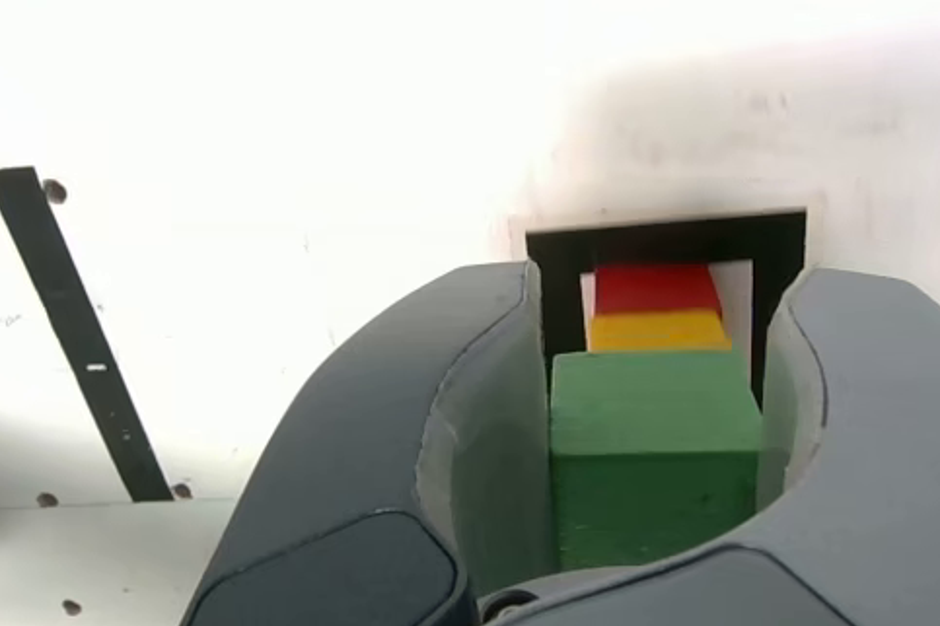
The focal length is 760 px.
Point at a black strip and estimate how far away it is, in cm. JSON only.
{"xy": [20, 197], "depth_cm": 27.3}
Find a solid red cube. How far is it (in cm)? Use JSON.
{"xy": [647, 288], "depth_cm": 25.4}
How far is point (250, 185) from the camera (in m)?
0.266
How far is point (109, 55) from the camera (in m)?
0.249
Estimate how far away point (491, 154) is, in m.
0.256
